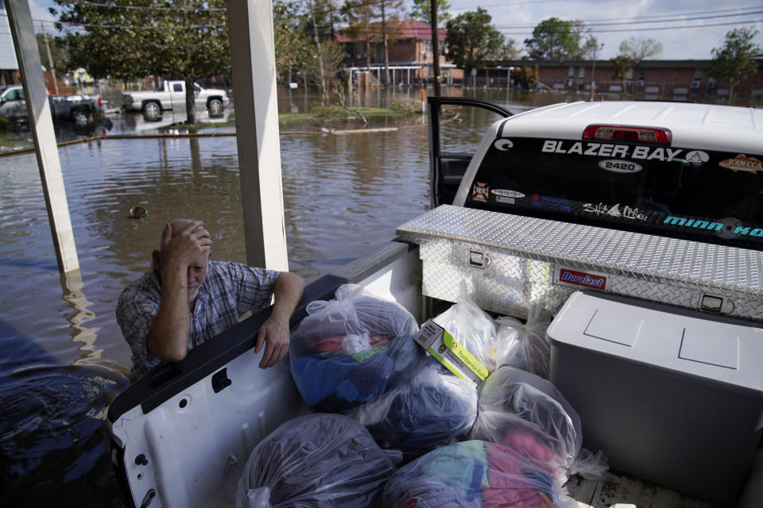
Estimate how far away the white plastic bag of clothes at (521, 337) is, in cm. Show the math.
Edge pixels: (540, 303), (540, 376)
True span ≈ 37.6 cm
Span in the image = 376 - 303 = 73 px
Focal length ≈ 510 px
Distance from the camera = focal length × true span / span in the image = 510 × 37.6 / 73 = 262.7 cm
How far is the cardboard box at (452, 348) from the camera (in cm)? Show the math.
Edge pixels: (420, 326), (482, 382)
True span ≈ 37.1 cm
Span in the image = √((482 - 420)² + (382 - 326)²) = 84 px
Distance from the camera = focal length × true span / span in the image = 510 × 37.1 / 84 = 225.2 cm
